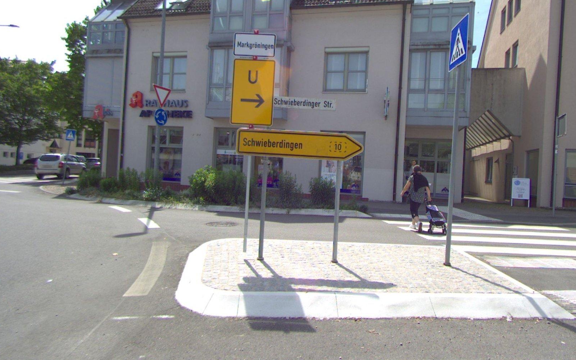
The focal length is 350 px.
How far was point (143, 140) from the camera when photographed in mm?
16585

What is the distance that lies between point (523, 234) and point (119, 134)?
1628 centimetres

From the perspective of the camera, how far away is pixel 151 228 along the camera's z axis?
24.2 feet

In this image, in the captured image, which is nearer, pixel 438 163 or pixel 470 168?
pixel 438 163

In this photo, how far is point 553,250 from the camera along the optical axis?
20.2 feet

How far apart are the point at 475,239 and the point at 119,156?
50.4 feet

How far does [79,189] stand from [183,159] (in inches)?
164

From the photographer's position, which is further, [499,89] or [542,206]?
[499,89]

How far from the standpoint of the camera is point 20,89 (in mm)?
28481

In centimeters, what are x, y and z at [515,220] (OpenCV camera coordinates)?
(634, 108, 963)

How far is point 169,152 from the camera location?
54.7 feet

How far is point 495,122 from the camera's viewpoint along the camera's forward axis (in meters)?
16.9

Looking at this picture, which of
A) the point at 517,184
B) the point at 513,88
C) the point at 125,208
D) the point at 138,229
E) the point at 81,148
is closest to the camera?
the point at 138,229

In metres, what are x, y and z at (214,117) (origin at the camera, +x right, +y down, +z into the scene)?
(-3.23, -2.66, 15.59)

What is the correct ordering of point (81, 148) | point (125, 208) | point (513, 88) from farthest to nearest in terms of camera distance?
point (81, 148) → point (513, 88) → point (125, 208)

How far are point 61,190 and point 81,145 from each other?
144ft

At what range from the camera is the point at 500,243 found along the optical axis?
21.8 ft

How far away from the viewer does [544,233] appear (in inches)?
308

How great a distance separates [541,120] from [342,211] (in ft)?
31.9

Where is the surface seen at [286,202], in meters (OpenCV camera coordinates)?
(-0.02, 0.65, 10.82)

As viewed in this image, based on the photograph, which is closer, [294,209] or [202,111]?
[294,209]

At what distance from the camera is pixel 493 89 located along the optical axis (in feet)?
53.3

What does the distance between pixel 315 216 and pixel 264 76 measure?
555cm
